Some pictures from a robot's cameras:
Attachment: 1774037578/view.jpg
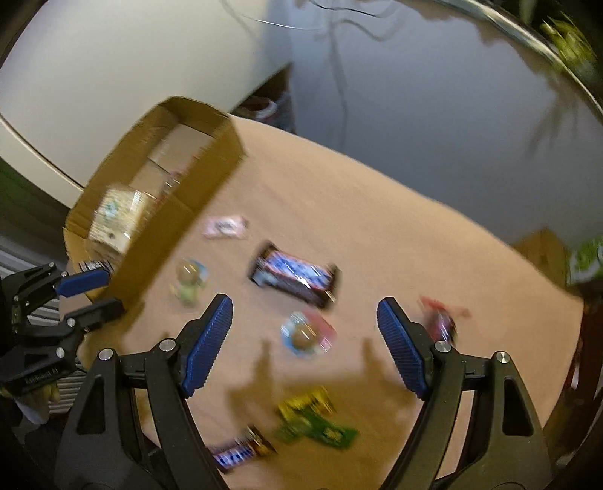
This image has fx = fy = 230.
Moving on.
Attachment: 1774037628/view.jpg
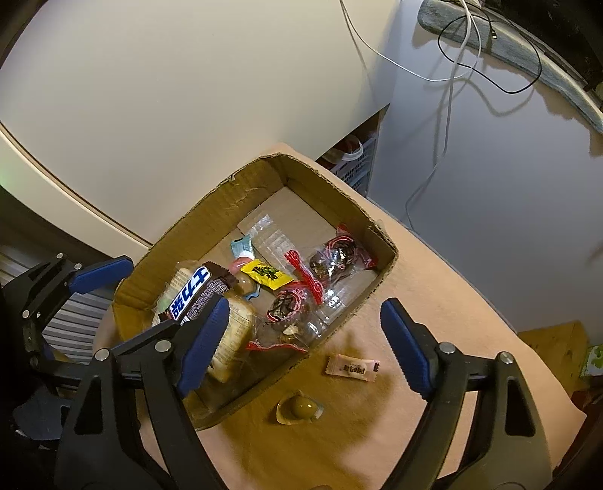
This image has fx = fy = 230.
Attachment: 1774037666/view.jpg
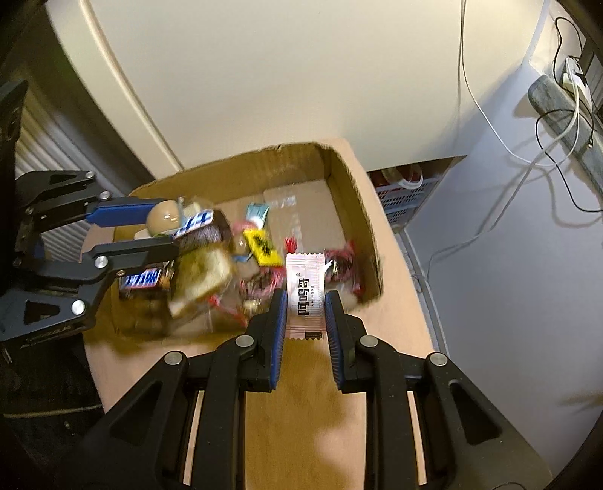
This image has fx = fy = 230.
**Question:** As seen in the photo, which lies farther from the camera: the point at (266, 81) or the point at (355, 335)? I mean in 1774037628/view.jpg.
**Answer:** The point at (266, 81).

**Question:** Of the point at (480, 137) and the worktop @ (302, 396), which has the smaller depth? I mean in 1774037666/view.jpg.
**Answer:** The worktop @ (302, 396).

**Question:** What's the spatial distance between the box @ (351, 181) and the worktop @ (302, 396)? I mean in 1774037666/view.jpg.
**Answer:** About 21.2 centimetres.

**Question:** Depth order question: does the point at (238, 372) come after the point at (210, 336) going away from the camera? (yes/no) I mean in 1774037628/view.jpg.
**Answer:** Yes.

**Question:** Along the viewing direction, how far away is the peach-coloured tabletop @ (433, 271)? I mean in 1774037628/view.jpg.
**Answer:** About 21.9 centimetres.

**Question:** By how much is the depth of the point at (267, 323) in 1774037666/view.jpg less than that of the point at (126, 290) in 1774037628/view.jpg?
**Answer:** 11.0 centimetres.

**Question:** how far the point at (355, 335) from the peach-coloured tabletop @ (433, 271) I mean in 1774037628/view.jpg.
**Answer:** About 10.6 centimetres.

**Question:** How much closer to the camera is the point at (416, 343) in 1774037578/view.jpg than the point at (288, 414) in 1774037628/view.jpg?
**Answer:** 10.6 centimetres.

